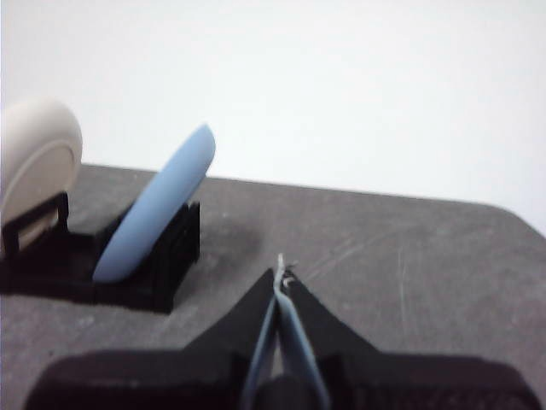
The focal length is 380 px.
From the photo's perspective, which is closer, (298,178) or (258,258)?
(258,258)

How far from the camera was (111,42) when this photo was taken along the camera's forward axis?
2.353 feet

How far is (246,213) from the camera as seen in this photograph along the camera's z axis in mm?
645

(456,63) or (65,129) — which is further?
(456,63)

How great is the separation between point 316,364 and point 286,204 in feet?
2.049

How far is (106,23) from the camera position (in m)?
0.706

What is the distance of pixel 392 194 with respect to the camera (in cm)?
79.7

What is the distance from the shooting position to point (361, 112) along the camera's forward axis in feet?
2.428

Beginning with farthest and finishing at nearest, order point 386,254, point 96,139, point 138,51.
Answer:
point 96,139, point 138,51, point 386,254

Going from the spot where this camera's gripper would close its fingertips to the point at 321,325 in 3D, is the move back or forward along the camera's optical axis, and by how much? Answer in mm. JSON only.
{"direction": "back", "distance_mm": 43}

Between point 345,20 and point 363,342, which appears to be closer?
point 363,342

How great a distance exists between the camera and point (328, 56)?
70.9 cm

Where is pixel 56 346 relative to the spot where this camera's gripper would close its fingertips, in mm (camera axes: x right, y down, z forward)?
(-195, 99, 204)

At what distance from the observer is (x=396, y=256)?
548 mm

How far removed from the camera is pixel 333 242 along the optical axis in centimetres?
57.5

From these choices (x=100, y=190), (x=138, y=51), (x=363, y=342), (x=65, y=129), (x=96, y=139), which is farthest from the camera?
(x=96, y=139)

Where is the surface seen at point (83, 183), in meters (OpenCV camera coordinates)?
(-0.357, -0.037, 0.702)

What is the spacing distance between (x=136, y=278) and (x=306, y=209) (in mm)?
360

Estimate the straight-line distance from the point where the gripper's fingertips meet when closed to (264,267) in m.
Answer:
0.362

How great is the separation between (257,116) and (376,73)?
0.238 meters

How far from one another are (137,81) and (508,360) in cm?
72.6

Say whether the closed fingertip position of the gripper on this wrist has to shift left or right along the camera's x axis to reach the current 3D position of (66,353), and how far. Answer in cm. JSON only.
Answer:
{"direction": "left", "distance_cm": 18.3}

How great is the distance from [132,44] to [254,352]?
0.763 m

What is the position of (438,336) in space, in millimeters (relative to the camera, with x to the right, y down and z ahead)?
(163, 136, 397)

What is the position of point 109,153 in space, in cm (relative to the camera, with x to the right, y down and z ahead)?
(-35.0, -10.4, 79.5)

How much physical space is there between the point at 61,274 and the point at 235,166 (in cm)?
42.9

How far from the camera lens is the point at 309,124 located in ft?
2.473
